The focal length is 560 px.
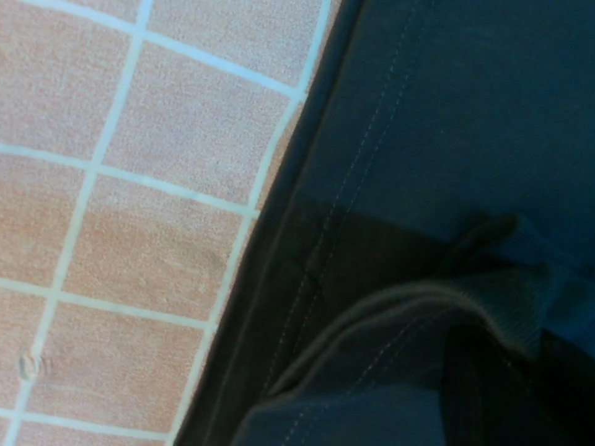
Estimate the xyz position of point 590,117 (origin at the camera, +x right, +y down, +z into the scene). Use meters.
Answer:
(0.103, -0.037, 0.201)

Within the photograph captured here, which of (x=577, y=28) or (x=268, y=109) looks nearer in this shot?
(x=268, y=109)

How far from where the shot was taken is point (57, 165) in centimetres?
15.1

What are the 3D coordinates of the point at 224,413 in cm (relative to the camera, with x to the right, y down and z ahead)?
(-2.4, 6.2, 18.2)

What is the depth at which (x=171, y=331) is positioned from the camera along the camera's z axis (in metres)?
0.172

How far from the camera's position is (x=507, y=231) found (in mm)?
196

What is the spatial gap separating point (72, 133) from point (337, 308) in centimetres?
9.8

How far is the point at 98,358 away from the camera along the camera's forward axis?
0.546 ft

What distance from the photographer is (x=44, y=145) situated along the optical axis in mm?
149

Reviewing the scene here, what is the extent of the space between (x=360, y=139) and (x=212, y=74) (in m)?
0.050

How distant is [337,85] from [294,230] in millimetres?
47

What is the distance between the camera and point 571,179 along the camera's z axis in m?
0.204

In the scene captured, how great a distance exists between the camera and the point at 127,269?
0.536ft

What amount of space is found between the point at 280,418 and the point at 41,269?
8.9 centimetres

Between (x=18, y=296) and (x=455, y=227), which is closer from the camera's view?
(x=18, y=296)

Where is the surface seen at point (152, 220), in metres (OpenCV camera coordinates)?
(-0.042, -0.001, 0.163)

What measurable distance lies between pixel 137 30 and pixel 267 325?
9.6cm

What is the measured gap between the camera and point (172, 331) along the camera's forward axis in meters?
0.172

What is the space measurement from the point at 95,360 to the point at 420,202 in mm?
115

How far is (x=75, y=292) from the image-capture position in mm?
160

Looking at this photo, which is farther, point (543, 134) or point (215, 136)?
point (543, 134)
